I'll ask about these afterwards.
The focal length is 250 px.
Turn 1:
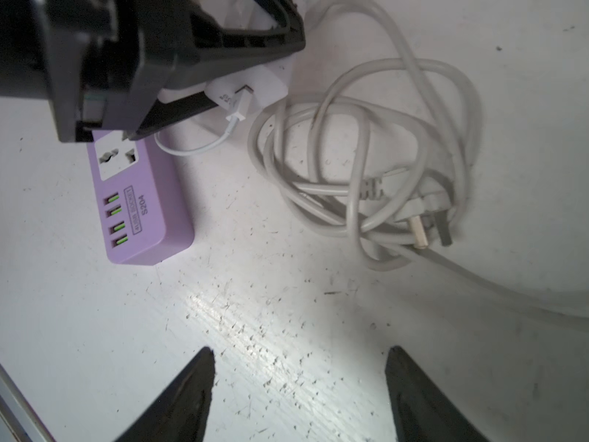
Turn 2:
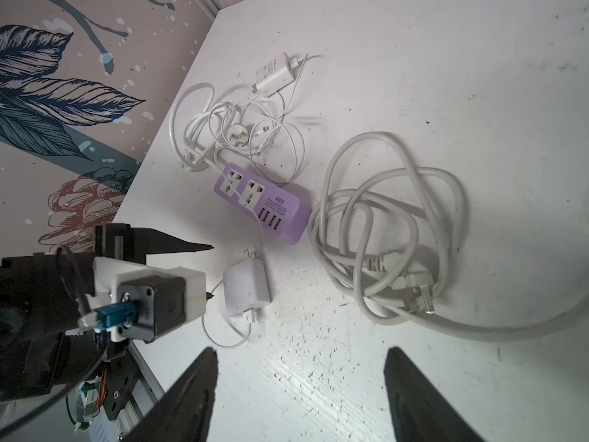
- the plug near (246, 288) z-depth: 28.4 centimeters
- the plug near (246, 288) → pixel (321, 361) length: 10.6 centimeters
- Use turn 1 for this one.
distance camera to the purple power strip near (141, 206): 17.8 centimeters
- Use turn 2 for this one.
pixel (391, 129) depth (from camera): 27.7 centimeters
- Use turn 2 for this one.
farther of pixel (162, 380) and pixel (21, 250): Pixel (21, 250)
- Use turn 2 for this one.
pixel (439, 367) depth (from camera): 19.1 centimeters
